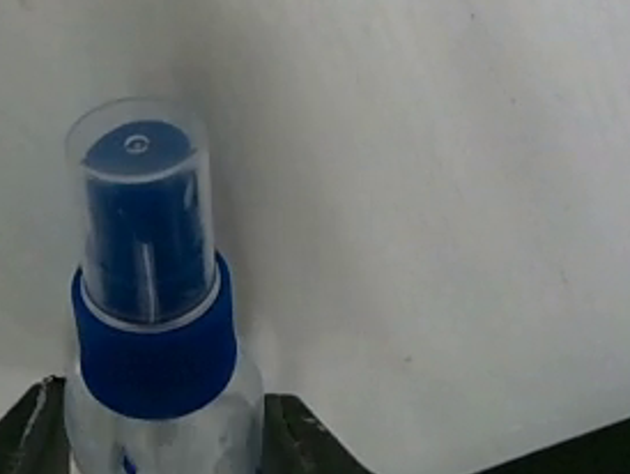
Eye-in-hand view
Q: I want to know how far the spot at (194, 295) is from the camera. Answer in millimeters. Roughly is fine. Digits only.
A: 114
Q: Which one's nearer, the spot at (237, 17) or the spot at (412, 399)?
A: spot at (237, 17)
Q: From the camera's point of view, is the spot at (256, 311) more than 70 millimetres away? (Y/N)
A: Y.
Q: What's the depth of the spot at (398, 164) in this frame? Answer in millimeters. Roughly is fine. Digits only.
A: 140
